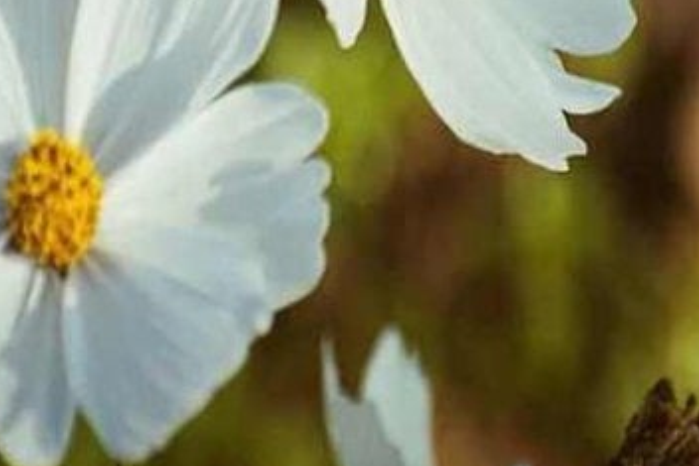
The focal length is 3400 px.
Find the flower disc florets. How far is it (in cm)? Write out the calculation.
Location: (52, 201)
Opposite edges: (52, 131), (54, 268)
Size in the image = sqrt((54 - 52)**2 + (268 - 131)**2) = 137 px
True size ~ 1.4 cm
Depth = focal length * true size / size in the image = 3400 * 1.4 / 137 = 34.7 cm
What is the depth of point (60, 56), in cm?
34.3
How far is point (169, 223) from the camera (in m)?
0.33
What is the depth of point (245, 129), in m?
0.33
